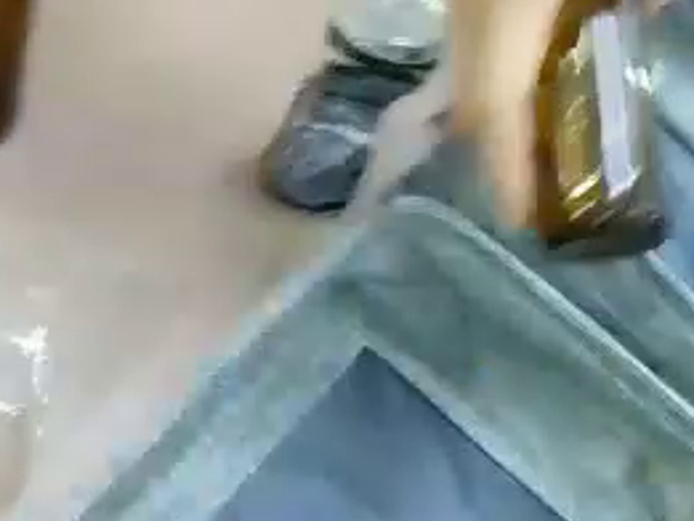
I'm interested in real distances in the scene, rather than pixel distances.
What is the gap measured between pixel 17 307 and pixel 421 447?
0.207 metres

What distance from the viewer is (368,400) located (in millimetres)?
470

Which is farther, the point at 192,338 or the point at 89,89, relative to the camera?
the point at 89,89

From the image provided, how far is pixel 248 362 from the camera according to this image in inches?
15.89

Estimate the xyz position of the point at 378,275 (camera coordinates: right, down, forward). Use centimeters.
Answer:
(1.6, 0.7, 47.8)

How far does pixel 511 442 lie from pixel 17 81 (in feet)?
1.020

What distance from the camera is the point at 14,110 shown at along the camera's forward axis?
48.0 cm

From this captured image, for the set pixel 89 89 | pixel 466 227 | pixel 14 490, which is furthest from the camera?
pixel 89 89

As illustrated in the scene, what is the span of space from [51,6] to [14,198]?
14.5 centimetres

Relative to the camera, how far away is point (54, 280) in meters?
0.455

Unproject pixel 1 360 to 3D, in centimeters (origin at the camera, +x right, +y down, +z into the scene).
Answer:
(-15.9, 4.1, 42.3)

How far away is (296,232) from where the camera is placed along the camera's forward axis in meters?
0.521

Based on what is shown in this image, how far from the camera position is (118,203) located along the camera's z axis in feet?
1.615

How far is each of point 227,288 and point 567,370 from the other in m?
0.175

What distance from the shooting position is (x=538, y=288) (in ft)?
1.462

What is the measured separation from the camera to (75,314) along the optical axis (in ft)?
1.477

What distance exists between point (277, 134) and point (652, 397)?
24.1 centimetres

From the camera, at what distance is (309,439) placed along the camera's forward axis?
1.468ft

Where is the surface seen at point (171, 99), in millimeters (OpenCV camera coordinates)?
(-101, -93, 544)

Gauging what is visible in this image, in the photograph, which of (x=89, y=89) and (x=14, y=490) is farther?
(x=89, y=89)

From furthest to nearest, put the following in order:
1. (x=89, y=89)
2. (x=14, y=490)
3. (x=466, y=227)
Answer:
(x=89, y=89) → (x=466, y=227) → (x=14, y=490)

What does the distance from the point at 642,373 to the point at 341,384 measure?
14.5 centimetres
